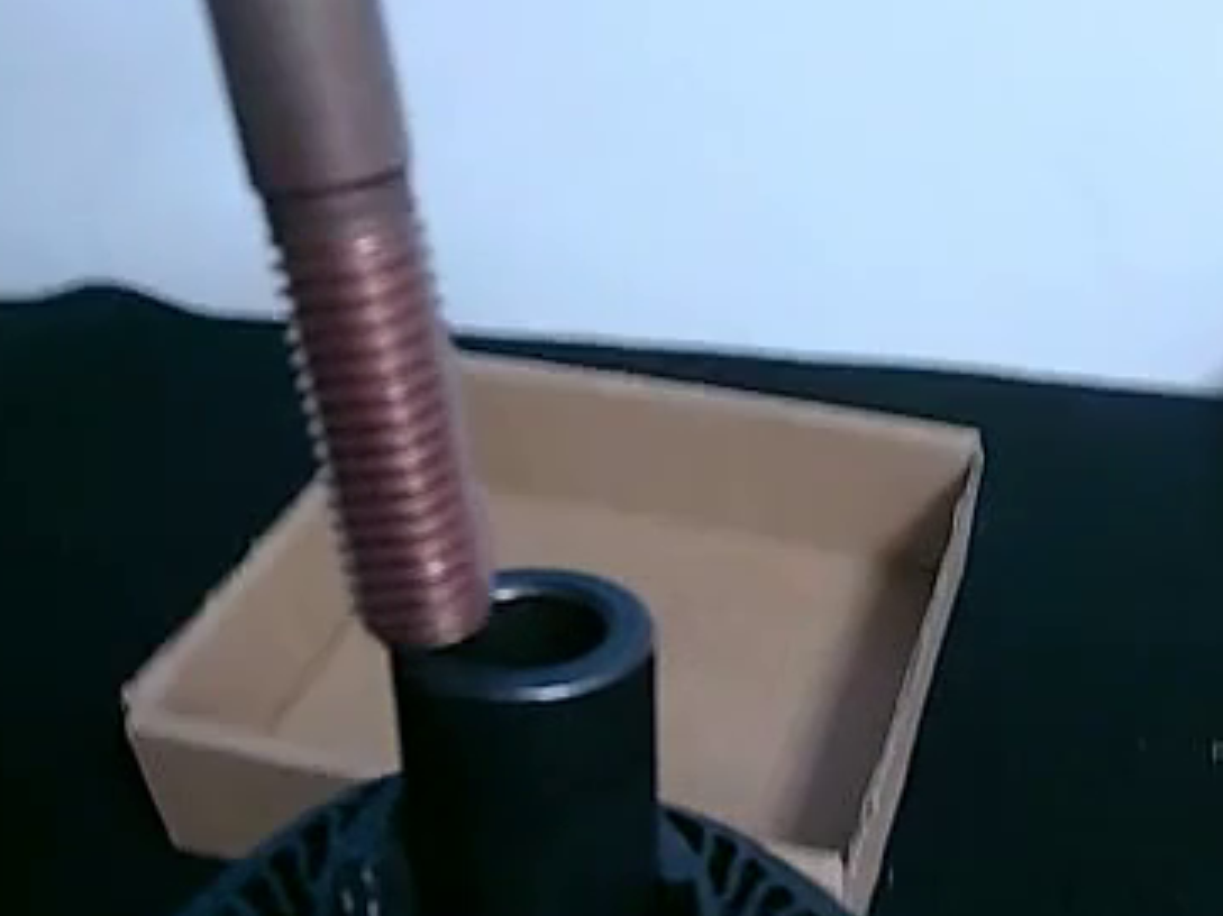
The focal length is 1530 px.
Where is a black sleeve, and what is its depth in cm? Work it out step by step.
Pixel: (530, 793)
Edge pixels: (405, 834), (656, 815)
Apparent span = sqrt((656 - 405)**2 + (834 - 815)**2) = 252 px
Actual span ~ 1.9 cm
Distance = focal length * actual span / apparent span = 1530 * 1.9 / 252 = 11.5 cm
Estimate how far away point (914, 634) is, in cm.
38.8
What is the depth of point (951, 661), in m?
0.39
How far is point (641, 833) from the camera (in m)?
0.12
